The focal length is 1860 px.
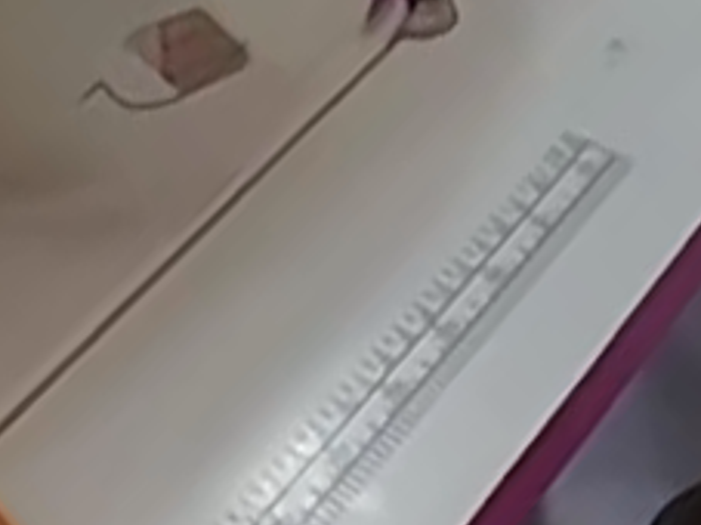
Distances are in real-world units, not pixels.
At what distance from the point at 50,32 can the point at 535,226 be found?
0.476ft

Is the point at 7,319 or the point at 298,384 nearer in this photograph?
the point at 7,319

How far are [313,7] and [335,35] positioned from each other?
22 mm

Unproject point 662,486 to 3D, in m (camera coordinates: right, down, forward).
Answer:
(0.165, 0.119, 0.987)

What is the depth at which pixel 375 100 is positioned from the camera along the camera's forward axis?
0.573m

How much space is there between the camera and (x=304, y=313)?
1.862 feet

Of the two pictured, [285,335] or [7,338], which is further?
[285,335]

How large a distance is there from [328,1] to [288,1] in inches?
0.71

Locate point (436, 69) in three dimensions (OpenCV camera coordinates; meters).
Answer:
(0.026, -0.059, 0.573)

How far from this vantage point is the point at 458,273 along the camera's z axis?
0.515 m

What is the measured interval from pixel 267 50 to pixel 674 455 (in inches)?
20.02

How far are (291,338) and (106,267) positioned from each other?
0.226 ft

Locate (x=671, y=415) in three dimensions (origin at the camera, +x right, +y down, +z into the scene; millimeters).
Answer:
(167, 80, 974)

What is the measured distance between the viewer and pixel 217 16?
20.48 inches

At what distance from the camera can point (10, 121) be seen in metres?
0.511

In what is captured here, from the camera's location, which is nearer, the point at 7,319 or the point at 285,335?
the point at 7,319

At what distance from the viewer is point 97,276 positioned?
52.5 cm

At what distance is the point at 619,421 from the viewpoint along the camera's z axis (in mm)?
982

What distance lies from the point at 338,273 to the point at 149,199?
0.221 feet

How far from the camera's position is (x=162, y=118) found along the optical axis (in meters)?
0.534

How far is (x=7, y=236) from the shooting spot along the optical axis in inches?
20.44
